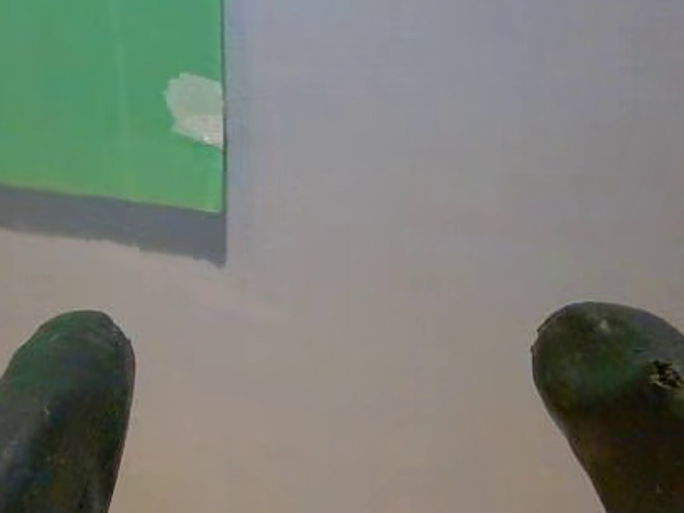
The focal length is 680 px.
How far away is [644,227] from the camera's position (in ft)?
1.504

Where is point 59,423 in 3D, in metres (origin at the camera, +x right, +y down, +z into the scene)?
(-0.030, 0.018, 0.068)

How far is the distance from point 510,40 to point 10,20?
1.091ft

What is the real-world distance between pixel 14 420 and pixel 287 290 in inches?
18.10

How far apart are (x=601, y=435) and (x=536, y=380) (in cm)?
1.7

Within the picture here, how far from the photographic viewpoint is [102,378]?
8.0cm

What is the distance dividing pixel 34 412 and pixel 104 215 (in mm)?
485

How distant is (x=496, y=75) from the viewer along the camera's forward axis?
433 mm

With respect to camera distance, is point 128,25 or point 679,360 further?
point 128,25

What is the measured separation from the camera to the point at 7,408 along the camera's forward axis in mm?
68

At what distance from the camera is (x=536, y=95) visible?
1.424 feet

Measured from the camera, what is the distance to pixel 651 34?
0.409 m

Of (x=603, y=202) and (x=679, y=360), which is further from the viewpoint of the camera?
(x=603, y=202)

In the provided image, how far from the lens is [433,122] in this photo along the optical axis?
0.452 meters

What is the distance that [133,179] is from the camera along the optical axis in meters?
0.494

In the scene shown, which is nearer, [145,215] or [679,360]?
[679,360]

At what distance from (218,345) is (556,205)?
28.8 cm

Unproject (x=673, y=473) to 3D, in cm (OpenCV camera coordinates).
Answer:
(3.6, 2.4, 7.5)

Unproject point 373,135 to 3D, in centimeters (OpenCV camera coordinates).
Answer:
(2.1, -8.0, 46.2)

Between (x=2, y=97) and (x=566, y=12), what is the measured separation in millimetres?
388

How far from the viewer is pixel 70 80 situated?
0.469 metres
